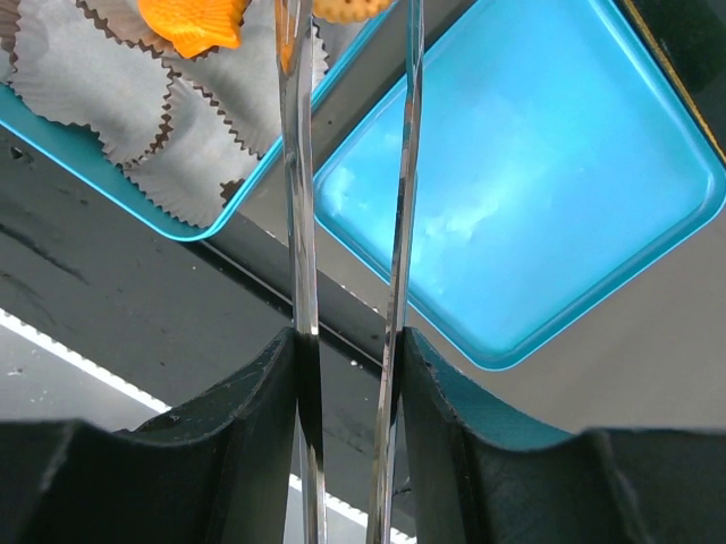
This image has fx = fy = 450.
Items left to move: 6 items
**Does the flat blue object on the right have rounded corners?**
Yes, it does.

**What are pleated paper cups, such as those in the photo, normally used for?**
They are normally used to hold individual baked goods or sweets.

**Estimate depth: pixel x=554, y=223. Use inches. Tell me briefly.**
Estimated at 10.7 in.

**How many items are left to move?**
There are 6 items left to move.

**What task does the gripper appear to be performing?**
It appears to be handling small orange cookie-like items at a container lined with paper cups.

